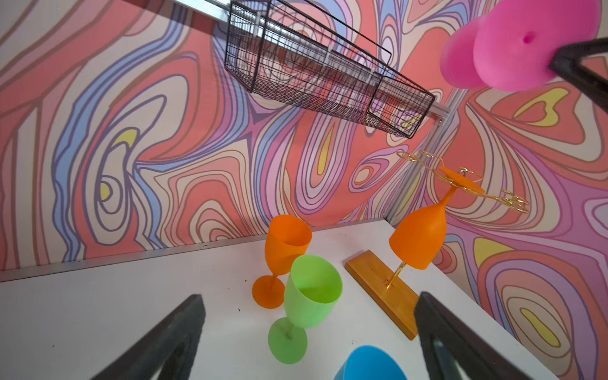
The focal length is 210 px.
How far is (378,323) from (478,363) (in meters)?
0.507

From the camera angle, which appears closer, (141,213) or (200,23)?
(200,23)

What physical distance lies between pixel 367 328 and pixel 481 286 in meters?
0.498

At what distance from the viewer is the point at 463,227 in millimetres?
742

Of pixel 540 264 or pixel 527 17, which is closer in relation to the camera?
pixel 527 17

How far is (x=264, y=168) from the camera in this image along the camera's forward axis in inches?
21.23

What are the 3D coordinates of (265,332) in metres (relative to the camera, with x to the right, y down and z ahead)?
(-0.075, 0.256, 0.399)

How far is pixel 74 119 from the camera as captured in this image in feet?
1.057

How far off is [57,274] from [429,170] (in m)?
1.058

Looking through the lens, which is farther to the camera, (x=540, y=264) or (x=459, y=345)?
(x=540, y=264)

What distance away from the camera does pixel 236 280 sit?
0.468 meters

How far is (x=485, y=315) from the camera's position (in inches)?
24.51

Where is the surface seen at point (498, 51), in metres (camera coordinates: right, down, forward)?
(0.167, -0.110, 0.184)

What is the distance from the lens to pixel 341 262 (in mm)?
617

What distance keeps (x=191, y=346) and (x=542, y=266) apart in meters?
0.871

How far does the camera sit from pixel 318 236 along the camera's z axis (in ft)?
2.242

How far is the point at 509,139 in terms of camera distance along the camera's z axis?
64.3 cm

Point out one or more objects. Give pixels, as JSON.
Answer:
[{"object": "orange glass", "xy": [418, 237]}]
